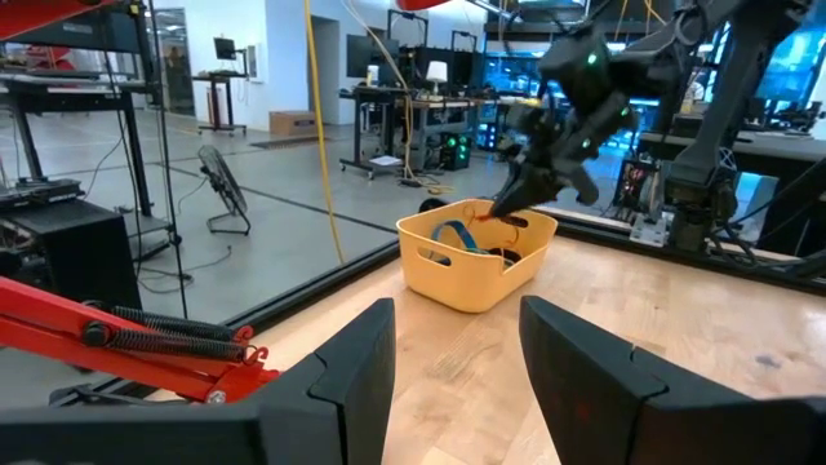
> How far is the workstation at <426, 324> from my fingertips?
I estimate 33.6 centimeters.
